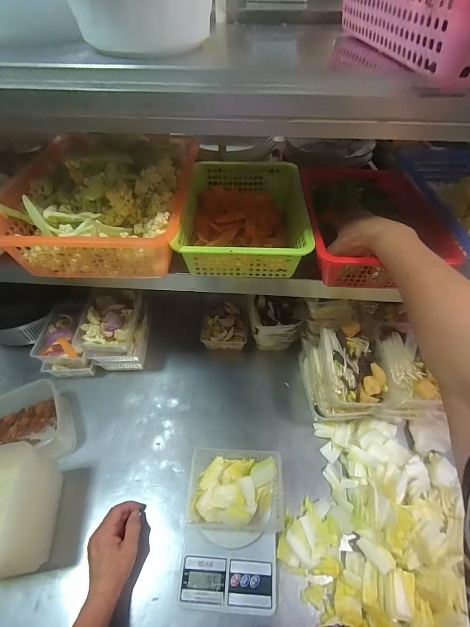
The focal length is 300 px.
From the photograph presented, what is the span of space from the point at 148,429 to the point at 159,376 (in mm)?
134

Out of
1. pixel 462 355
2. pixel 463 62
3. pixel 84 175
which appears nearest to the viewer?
pixel 463 62

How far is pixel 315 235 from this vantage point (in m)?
0.423

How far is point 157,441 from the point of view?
63.0 cm

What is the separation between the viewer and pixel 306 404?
0.677 m

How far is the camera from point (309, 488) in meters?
0.572

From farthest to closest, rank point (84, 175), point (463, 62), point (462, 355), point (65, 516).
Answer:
1. point (65, 516)
2. point (84, 175)
3. point (462, 355)
4. point (463, 62)

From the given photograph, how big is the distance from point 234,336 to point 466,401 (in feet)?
1.766

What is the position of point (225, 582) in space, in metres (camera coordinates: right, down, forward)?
(-0.015, 0.424, 0.473)

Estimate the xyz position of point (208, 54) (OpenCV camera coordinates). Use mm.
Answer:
(-42, -415, 481)

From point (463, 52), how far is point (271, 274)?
0.971 ft

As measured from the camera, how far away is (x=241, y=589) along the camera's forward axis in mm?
468

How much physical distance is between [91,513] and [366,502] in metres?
0.501

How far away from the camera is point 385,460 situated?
586mm

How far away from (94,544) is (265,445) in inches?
13.22

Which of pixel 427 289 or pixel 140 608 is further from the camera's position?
pixel 140 608

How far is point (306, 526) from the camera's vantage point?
1.726 feet

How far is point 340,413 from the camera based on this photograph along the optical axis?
0.588 metres

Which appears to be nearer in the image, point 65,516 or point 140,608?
point 140,608

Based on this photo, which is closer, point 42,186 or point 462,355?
point 462,355

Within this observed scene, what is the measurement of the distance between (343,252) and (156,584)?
23.52 inches

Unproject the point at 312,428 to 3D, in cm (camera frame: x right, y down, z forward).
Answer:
(16.7, 24.9, 64.9)

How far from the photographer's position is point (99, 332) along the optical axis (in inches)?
24.91
